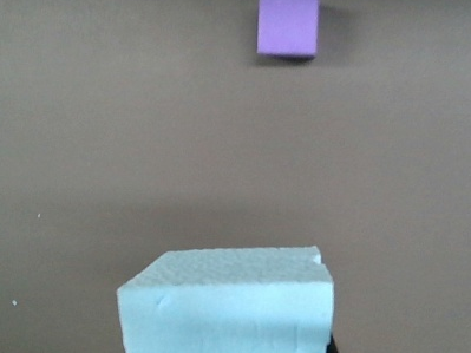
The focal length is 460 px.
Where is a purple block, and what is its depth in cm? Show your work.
Location: (287, 17)
Endpoints: (259, 23), (317, 25)
Size in pixels = sqrt((317 - 259)^2 + (25 - 23)^2) = 58 px
Real size: about 6.1 cm
Depth = focal length * real size / size in pixels = 460 * 6.1 / 58 = 48.4 cm
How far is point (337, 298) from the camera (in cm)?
60.8
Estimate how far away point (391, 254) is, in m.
0.583
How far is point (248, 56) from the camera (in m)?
0.554
